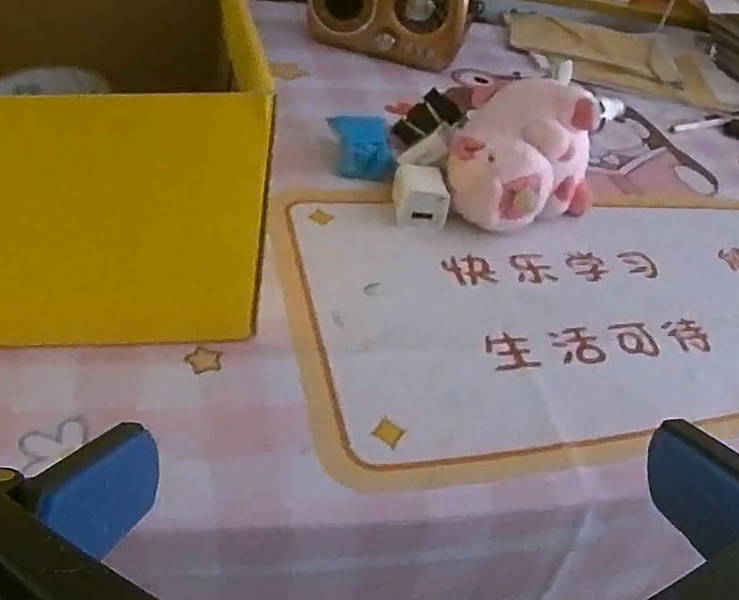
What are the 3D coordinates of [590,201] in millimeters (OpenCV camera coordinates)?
(145, -64, 481)

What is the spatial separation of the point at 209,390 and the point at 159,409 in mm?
23

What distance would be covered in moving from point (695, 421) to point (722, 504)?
9.88 inches

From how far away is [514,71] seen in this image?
25.96 inches

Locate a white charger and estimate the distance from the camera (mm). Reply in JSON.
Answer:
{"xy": [421, 197], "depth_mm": 412}

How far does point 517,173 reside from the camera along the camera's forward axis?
0.40m

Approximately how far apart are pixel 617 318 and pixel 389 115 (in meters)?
0.24

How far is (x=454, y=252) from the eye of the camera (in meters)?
0.41

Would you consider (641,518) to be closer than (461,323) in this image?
Yes

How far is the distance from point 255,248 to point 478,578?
164 millimetres

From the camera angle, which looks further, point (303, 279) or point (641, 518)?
point (303, 279)

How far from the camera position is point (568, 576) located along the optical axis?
318 millimetres

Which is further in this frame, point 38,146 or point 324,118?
point 324,118

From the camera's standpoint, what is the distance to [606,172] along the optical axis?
20.58 inches

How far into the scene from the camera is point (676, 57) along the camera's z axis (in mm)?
759

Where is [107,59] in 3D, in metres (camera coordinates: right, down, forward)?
(-0.162, -0.144, 0.427)

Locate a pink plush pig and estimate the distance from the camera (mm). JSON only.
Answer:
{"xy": [521, 164], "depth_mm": 402}

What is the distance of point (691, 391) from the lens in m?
0.35

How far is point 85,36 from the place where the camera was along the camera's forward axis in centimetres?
41.5
